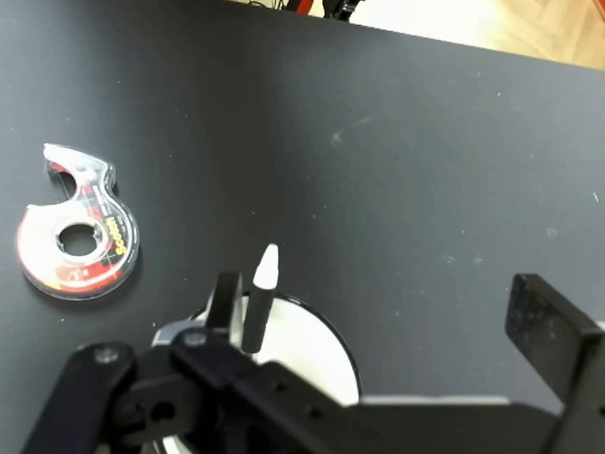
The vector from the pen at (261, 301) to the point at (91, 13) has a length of 26.5 centimeters.
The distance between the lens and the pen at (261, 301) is 21.9 centimeters.
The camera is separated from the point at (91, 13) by 35.3 centimeters.
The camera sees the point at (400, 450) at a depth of 7.4 centimeters.
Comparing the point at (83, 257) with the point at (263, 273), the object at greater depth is the point at (83, 257).
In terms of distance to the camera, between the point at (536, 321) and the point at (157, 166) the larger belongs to the point at (157, 166).
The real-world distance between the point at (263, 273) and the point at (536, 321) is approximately 11.1 centimeters.
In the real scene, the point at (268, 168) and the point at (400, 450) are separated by 30.0 centimeters, point to point.
